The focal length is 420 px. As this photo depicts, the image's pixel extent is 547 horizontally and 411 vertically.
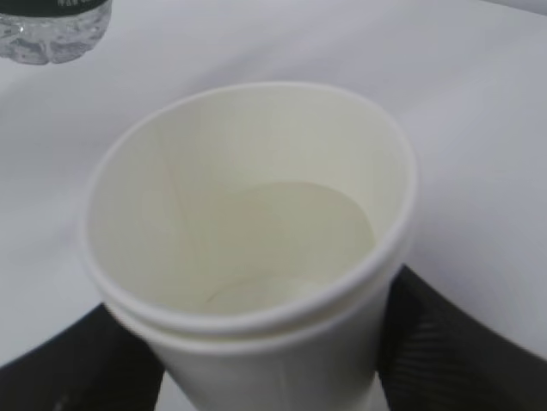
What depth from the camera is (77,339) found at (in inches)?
3.04

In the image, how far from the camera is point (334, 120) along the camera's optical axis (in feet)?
0.356

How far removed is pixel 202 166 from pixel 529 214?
152 mm

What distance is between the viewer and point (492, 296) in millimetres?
168

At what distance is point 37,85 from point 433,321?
0.437 metres

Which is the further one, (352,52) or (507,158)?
(352,52)

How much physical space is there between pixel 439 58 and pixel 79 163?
0.855 ft

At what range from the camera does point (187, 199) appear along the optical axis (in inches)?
4.79

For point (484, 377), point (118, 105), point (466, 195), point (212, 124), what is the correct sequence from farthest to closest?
point (118, 105), point (466, 195), point (212, 124), point (484, 377)

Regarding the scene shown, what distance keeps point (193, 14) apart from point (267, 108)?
1.296 ft

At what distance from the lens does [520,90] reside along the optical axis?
0.247 meters

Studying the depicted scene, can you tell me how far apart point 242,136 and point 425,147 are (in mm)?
148

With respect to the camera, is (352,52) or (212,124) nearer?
(212,124)

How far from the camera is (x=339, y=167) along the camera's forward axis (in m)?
0.116

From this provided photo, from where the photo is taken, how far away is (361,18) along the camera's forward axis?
1.164ft

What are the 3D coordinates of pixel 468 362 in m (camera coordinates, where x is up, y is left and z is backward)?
(-0.025, -0.031, -0.070)

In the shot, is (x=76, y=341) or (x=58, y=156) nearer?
(x=76, y=341)

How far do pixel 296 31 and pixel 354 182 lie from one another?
293 mm

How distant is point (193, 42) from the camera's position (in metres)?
0.402

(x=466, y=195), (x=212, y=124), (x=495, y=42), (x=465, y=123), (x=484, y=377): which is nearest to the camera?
(x=484, y=377)

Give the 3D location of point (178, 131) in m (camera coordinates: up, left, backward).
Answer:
(0.019, 0.025, -0.110)

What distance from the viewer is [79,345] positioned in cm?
7.6

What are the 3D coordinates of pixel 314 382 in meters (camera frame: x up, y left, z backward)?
(-0.035, -0.008, -0.086)
